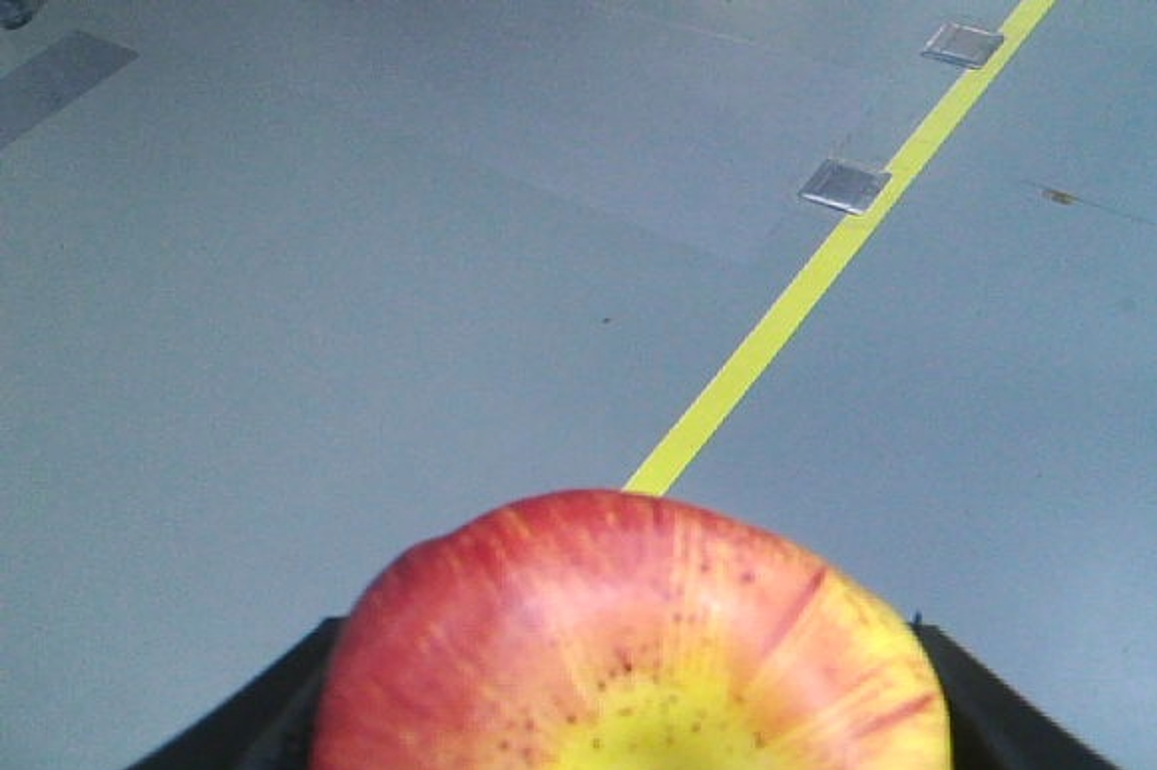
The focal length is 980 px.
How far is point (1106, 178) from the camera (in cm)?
160.4
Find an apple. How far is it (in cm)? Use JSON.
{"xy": [618, 725], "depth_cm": 9.1}
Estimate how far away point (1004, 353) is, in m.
1.41
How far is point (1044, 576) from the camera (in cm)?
119.2
